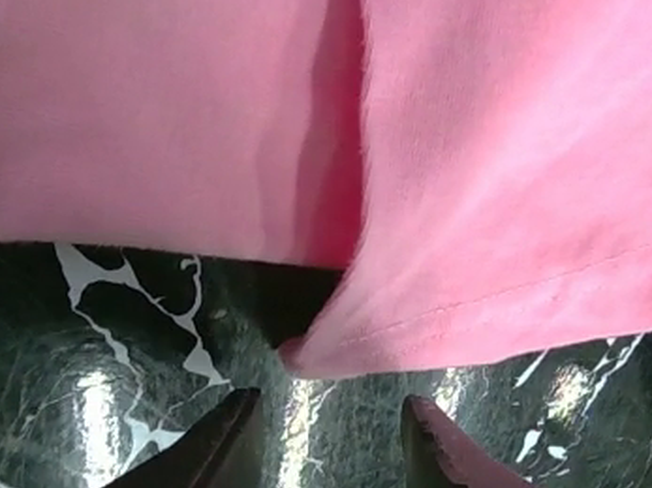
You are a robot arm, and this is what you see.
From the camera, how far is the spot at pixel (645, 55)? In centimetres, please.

14.7cm.

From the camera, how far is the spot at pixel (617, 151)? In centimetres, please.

15.6cm.

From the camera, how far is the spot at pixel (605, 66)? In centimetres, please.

14.2cm.

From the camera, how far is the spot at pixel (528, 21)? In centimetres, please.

12.3cm.

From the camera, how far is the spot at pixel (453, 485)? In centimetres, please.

9.3cm.

